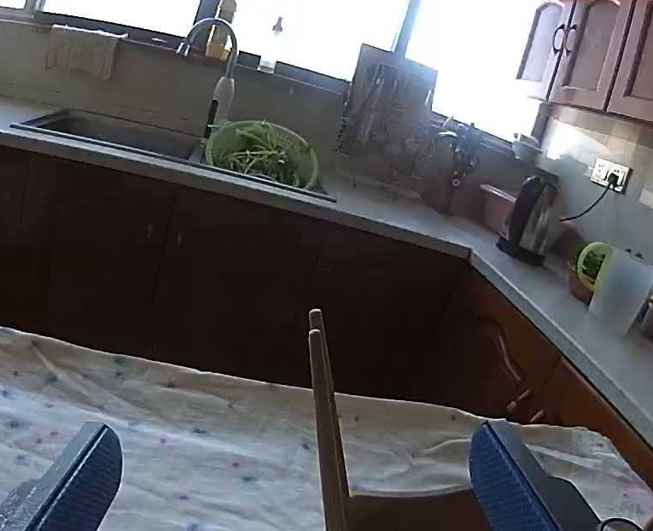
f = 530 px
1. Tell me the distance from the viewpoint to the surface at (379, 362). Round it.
135 centimetres
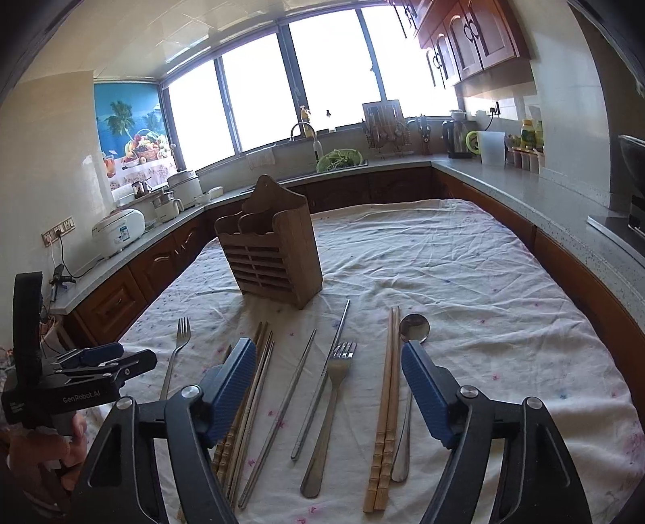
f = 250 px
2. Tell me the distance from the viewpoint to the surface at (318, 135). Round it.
164 centimetres
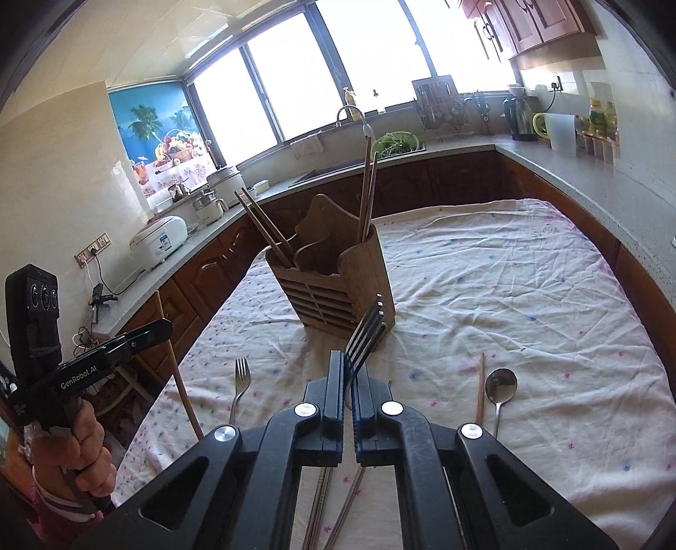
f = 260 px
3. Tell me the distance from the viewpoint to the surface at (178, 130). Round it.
159 centimetres
